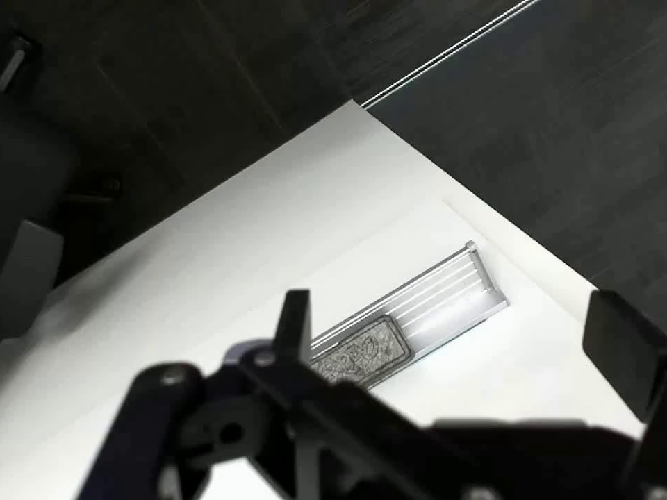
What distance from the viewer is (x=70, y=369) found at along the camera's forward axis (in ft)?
3.362

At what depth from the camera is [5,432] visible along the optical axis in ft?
3.081

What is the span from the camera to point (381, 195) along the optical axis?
3.075ft

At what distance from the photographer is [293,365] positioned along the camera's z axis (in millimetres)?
112

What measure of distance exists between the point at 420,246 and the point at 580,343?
29.3 cm

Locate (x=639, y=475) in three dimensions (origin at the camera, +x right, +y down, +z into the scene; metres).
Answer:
(0.044, 0.032, 0.072)

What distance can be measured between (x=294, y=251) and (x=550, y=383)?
22.48 inches

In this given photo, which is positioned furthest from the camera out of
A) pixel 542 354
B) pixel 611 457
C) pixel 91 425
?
pixel 91 425

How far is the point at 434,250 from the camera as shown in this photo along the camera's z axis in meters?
0.699

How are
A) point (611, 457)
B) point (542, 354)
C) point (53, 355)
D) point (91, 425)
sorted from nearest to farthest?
1. point (611, 457)
2. point (542, 354)
3. point (91, 425)
4. point (53, 355)

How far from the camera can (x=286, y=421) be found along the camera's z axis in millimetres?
100

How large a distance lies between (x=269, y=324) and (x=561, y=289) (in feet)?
1.376

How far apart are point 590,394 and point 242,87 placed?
131.0 centimetres

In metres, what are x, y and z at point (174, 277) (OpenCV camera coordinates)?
(-0.354, 0.061, 1.154)

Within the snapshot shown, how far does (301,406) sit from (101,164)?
1615mm

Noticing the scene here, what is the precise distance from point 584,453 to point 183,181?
160.1 cm

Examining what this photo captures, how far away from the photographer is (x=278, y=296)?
82.9 centimetres

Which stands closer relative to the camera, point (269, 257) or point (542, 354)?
point (542, 354)

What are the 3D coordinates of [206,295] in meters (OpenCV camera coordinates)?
(-0.241, 0.086, 0.977)

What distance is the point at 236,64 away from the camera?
4.776 ft

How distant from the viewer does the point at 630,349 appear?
0.130 metres

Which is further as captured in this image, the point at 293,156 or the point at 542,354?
the point at 293,156
